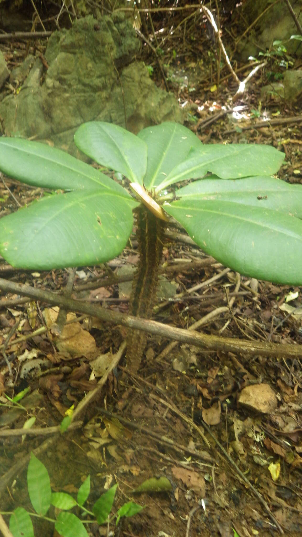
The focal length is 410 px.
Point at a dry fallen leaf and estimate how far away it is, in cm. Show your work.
Position in the image: (190, 479)
Endpoints: (172, 466), (205, 489)
Span in the image = sqrt((205 - 172)^2 + (489 - 466)^2) = 40 px
Real span: about 6.4 cm
Depth = focal length * real span / span in the image = 410 * 6.4 / 40 = 65.6 cm
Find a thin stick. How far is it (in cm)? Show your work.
Position in the image: (159, 438)
Endpoints: (97, 408), (212, 462)
Span in the image = sqrt((212 - 97)^2 + (462 - 408)^2) = 127 px
Real span: about 21.4 cm
Depth = focal length * real span / span in the image = 410 * 21.4 / 127 = 69.1 cm
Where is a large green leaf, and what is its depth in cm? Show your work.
Position in the image: (227, 162)
Endpoints: (170, 171), (284, 155)
Span in the image = sqrt((284 - 170)^2 + (171 - 155)^2) = 115 px
Real span: about 17.6 cm
Depth = focal length * real span / span in the image = 410 * 17.6 / 115 = 62.7 cm
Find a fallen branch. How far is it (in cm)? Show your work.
Position in the image: (219, 41)
Endpoints: (203, 5), (238, 84)
Span in the image = sqrt((238 - 203)^2 + (84 - 5)^2) = 86 px
Real span: about 35.9 cm
Depth = focal length * real span / span in the image = 410 * 35.9 / 86 = 171.2 cm
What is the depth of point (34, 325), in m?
0.838
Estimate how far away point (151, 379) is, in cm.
76.7
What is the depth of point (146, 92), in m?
1.371
